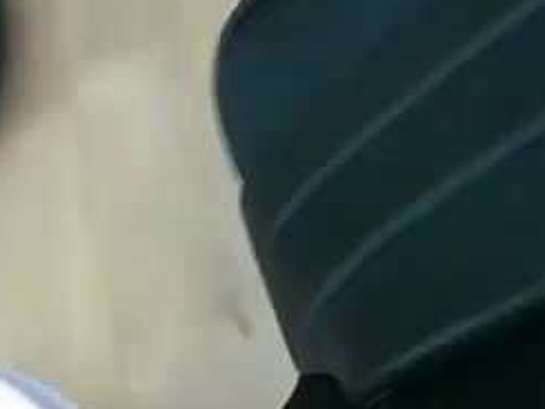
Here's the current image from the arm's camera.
Operator: What is the distance between the camera and pixel (265, 347)? Answer in cm. Leave out the unit.
Robot: 21.2
Operator: Tell me how far it is between pixel (1, 12) and pixel (94, 54). Answer in cm. Leave out the unit.
Robot: 4.8
Operator: How far is pixel (172, 181) from pixel (187, 58)? Answer in cm. Leave out the unit.
Robot: 4.8
Operator: Between pixel (1, 12) and pixel (172, 181), which is at greater depth?
Robot: pixel (1, 12)
Operator: Can you tell how far pixel (81, 201) is from the camera? Answer in cm. Leave out the unit.
Robot: 26.2
Operator: Say whether pixel (56, 318) sits closer to the lens than pixel (94, 54) does. Return a boolean.
Robot: True
Operator: Guess how far pixel (187, 58) is from the lens. Answer in cm. Leave out the unit.
Robot: 26.8
Operator: Measure the straight-line distance from pixel (56, 318) to pixel (265, 347). Answer in cm. Leave out the unit.
Robot: 8.0
